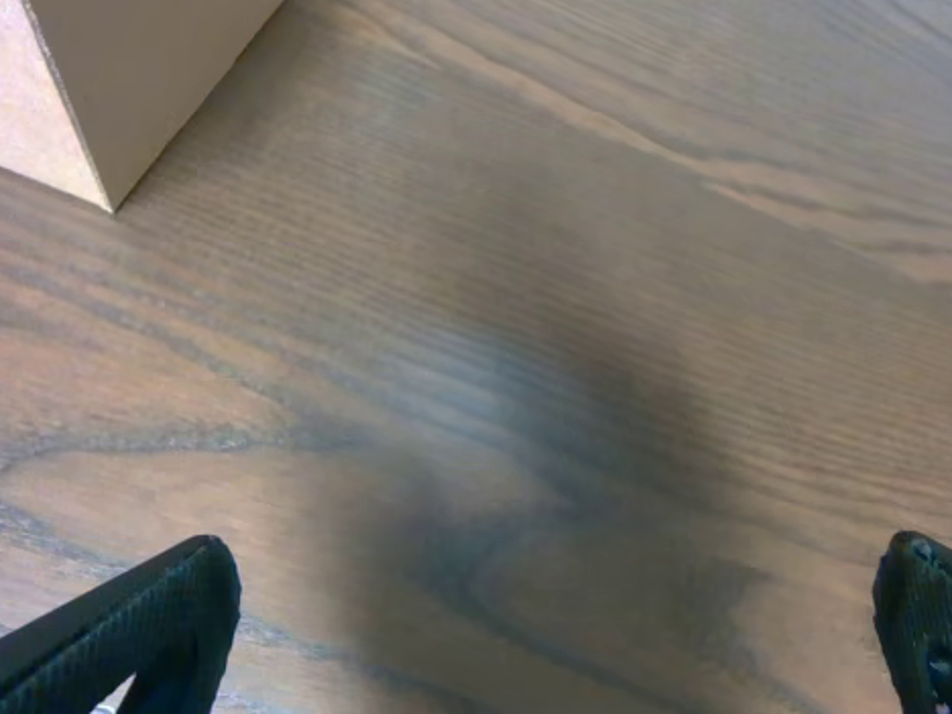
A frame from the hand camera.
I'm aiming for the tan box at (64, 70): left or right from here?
left

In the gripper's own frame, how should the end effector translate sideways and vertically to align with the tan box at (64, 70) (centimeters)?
left: 13.4 / up: 6.5

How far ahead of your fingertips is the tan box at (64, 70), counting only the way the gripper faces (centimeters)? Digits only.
12.1

